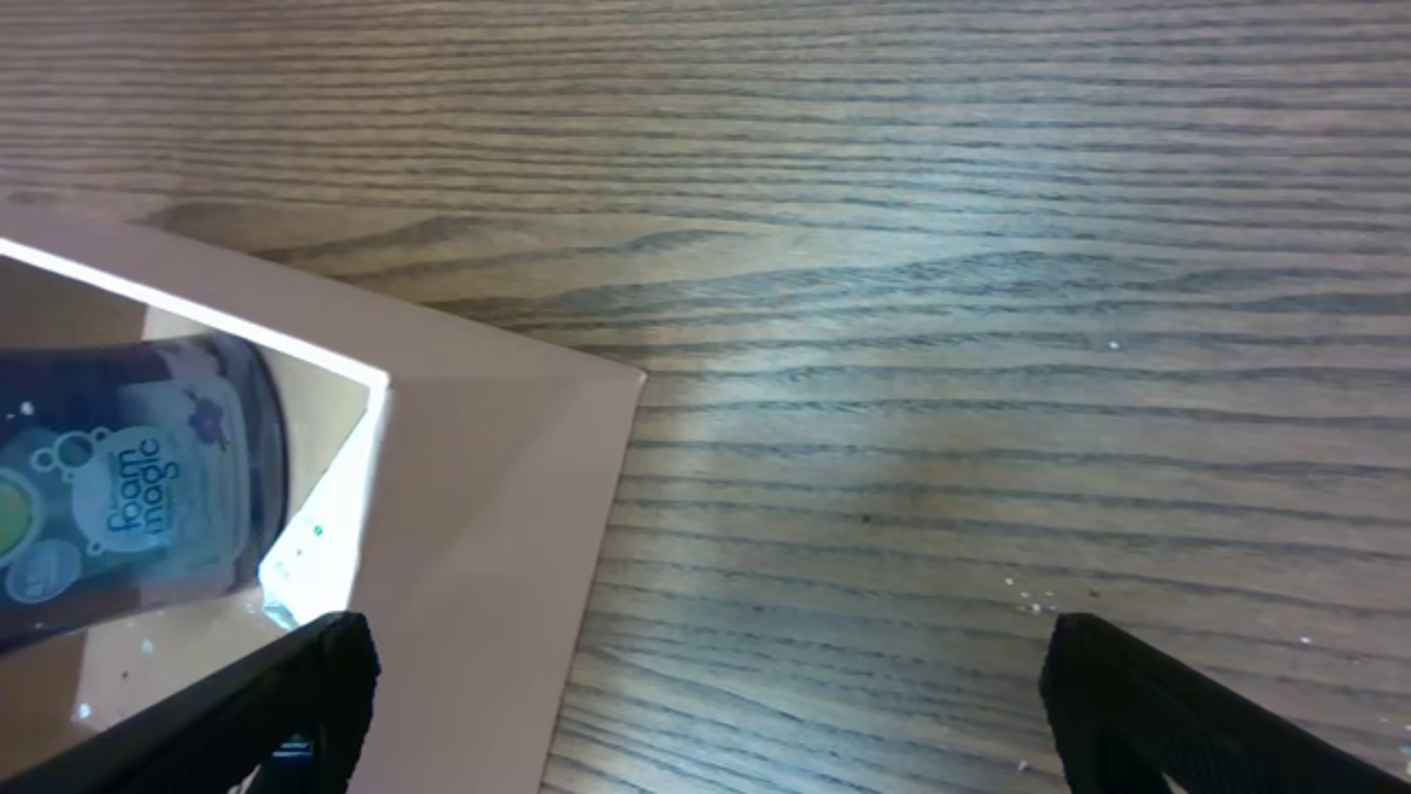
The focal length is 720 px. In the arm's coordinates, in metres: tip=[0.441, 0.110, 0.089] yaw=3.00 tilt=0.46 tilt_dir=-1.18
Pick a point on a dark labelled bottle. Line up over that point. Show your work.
Dark labelled bottle: at (144, 477)
Spot straight below the gripper: (792, 513)
Error right in the image ≈ -0.170 m
Error up in the image ≈ 0.009 m
Image right, in the arm's axes = (cos(yaw), sin(yaw)) = (cos(3.00), sin(3.00)) = (-0.990, 0.141)
Image up, in the arm's axes = (-sin(yaw), cos(yaw)) = (-0.141, -0.990)
Move = error right × image right + error up × image up = -0.170 × (-0.990, 0.141) + 0.009 × (-0.141, -0.990) = (0.167, -0.033) m
Goal = tip + move = (0.441, 0.110) + (0.167, -0.033) = (0.608, 0.077) m
Distance to move = √(0.167² + (-0.033)²) = 0.170 m
Lined up before the move (within 0.02 m)? 0.170 ≥ 0.02, so no
